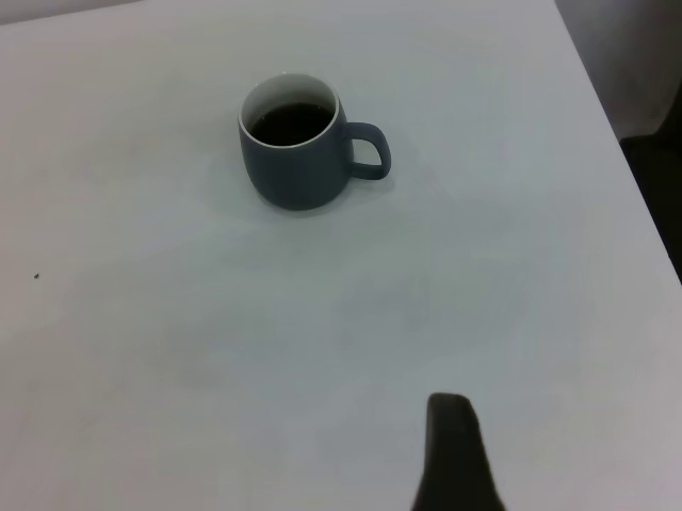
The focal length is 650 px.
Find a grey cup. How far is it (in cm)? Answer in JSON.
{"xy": [299, 161], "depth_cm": 51.0}
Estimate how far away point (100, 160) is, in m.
0.609
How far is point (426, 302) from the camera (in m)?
0.518
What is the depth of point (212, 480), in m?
0.459
